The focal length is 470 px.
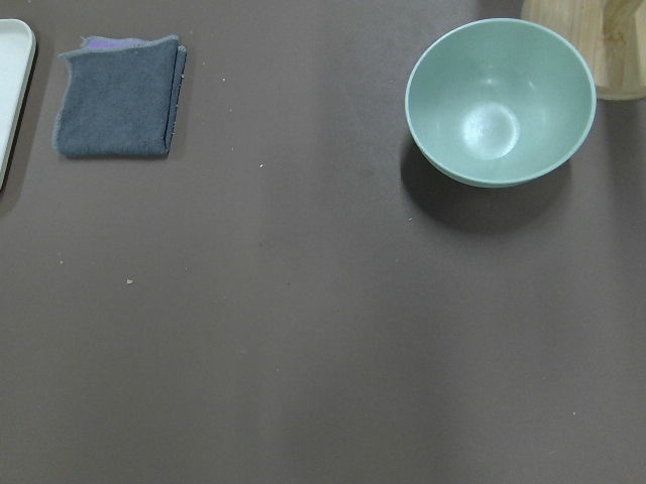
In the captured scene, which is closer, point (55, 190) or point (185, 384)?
point (185, 384)

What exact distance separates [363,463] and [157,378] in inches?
7.42

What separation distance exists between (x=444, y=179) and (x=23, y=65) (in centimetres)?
46.5

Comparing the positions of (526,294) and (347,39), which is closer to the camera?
(526,294)

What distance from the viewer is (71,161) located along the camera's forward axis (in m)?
0.47

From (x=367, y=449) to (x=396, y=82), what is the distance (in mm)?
314

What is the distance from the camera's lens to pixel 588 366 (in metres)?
0.34

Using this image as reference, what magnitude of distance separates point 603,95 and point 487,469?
0.31 m

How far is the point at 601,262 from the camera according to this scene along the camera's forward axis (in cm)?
35.9

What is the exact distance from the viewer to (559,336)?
1.158ft

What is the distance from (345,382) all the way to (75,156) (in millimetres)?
350

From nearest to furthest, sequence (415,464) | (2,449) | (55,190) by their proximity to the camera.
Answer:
(415,464) → (2,449) → (55,190)

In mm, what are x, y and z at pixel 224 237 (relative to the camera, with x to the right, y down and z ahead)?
(-90, -3, 423)

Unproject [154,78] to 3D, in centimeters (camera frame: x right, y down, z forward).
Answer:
(-16.8, -16.1, 46.3)

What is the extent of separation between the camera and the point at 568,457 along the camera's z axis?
334 millimetres

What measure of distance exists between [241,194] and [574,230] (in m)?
0.28

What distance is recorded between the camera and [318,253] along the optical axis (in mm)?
402

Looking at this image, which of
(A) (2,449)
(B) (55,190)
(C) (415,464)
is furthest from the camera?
(B) (55,190)

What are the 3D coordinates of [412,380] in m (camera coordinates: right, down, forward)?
(0.069, 0.110, 0.365)

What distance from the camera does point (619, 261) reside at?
35.6 centimetres

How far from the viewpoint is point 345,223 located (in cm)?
40.4

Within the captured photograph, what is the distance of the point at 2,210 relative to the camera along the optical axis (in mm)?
477

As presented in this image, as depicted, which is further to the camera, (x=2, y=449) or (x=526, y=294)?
(x=2, y=449)
